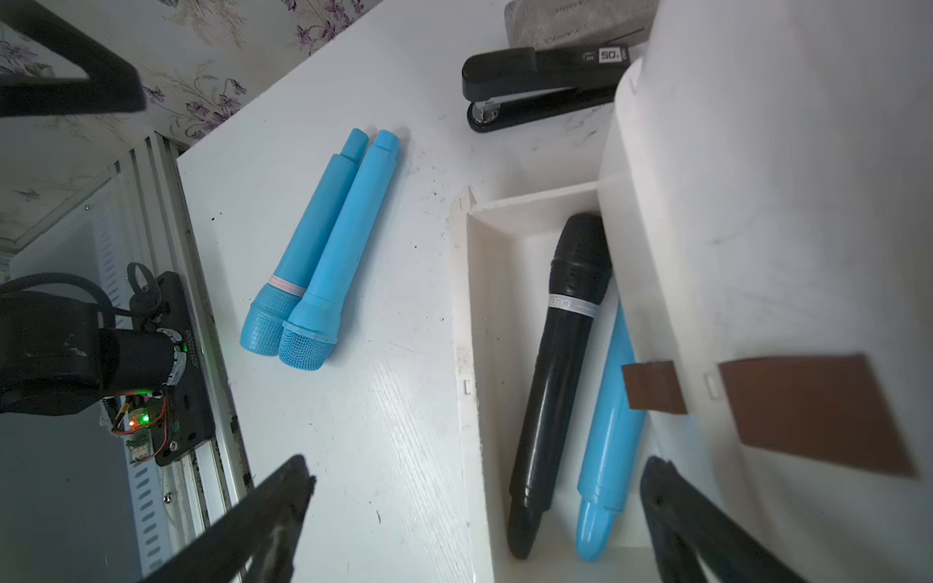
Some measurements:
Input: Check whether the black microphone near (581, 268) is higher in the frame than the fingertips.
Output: Yes.
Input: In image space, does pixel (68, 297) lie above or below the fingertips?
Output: Above.
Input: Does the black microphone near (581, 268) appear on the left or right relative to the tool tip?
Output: Right.
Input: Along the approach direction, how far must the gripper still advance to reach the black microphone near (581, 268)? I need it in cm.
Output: 15.6 cm.
